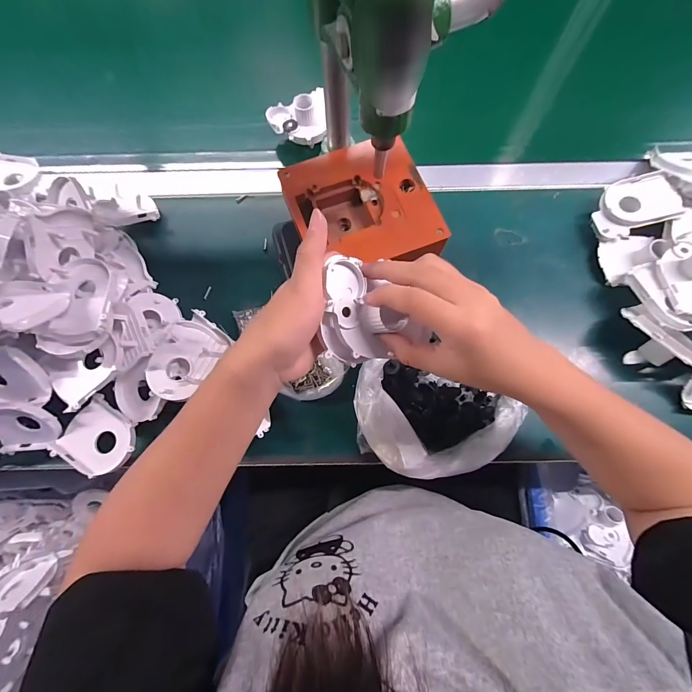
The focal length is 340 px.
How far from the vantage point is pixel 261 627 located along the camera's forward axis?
0.224m

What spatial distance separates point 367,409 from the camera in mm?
350

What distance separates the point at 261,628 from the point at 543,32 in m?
1.110

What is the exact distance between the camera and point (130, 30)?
3.229 feet

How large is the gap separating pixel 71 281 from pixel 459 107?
1.055 metres

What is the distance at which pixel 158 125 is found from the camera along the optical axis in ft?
3.809

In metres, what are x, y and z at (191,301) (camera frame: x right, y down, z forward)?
(-0.189, -0.054, 0.411)

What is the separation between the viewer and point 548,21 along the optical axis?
70.8cm

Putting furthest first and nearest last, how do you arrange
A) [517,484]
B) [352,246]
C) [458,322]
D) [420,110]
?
[420,110], [517,484], [352,246], [458,322]

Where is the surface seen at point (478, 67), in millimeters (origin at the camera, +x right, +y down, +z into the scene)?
(338, -711, 858)

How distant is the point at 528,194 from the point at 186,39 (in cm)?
117.3

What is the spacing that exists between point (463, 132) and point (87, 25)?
3.576 feet

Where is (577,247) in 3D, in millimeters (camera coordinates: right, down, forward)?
(293, -124, 425)

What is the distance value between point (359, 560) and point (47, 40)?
138.5 centimetres

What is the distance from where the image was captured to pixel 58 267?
33.0 centimetres

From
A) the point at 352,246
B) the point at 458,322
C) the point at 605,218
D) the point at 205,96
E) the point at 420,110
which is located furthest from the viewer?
the point at 205,96

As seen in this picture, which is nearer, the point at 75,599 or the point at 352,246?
the point at 75,599

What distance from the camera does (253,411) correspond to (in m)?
0.242

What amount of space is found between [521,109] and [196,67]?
997mm

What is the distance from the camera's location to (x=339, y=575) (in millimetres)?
251

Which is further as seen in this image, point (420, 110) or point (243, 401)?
point (420, 110)

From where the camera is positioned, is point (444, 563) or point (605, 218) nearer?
point (444, 563)

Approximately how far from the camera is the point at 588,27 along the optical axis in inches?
26.22
